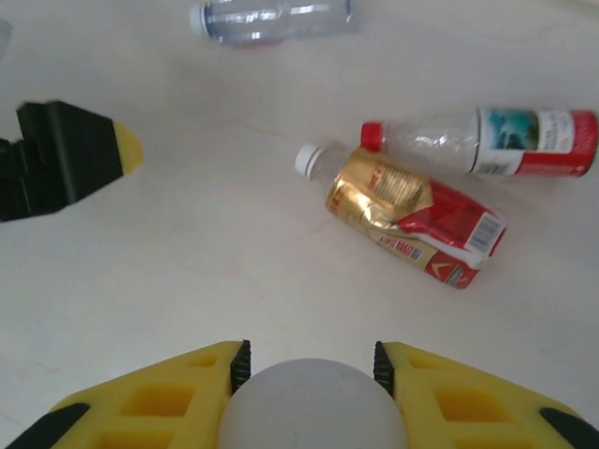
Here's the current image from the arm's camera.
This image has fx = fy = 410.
Give the depth of the gold-and-red bottle @ (411, 216) relative to the camera. Measure in centimeters. 31.9
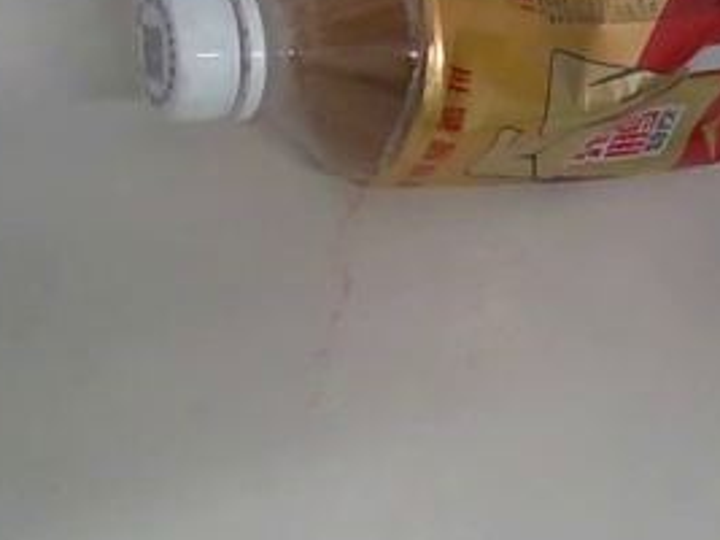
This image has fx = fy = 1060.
Give the depth of the gold-labelled plastic bottle @ (543, 44) relative to the camera. Measure in centimeters. 23.3
